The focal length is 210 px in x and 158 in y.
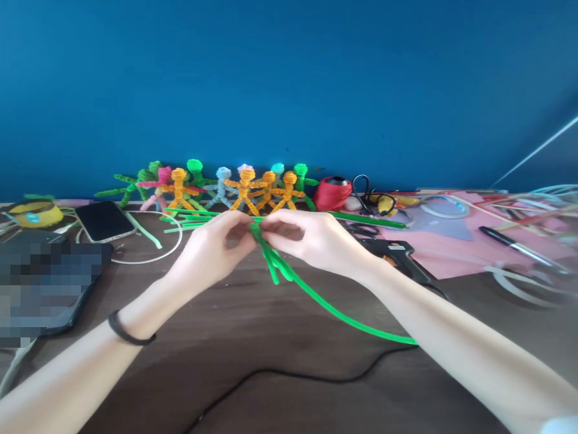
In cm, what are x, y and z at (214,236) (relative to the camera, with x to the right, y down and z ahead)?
(-7.0, 2.5, 18.5)

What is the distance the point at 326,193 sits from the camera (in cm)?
44.2

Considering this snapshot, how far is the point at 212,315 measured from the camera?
248 millimetres

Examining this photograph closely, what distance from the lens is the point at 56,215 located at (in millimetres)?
314

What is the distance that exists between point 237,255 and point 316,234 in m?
0.08

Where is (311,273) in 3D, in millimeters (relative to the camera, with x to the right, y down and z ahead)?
(29, 102, 288)

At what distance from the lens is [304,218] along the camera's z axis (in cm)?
20.0

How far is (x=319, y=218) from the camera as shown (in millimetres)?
199

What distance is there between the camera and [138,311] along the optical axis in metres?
0.15

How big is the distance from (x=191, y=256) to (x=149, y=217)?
11.17 inches

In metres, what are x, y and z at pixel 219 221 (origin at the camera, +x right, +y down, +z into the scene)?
(-0.068, 0.006, 0.191)

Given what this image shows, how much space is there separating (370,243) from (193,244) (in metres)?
0.31

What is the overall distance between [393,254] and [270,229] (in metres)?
0.24

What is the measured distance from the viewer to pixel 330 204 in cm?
45.7

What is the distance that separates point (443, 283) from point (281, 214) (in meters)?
0.31

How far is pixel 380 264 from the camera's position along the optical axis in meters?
0.20

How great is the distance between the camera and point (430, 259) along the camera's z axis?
39.5cm

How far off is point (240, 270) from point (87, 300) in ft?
0.69
